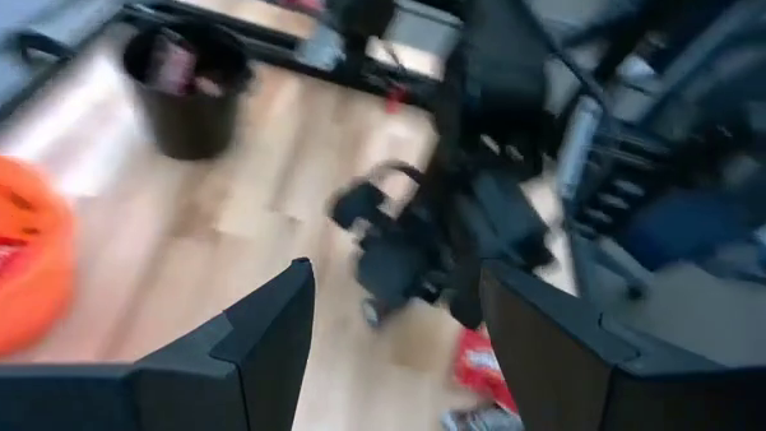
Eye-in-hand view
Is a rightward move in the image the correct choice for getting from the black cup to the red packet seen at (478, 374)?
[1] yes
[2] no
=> 1
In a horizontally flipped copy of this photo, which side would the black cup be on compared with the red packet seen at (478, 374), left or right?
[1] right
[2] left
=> 1
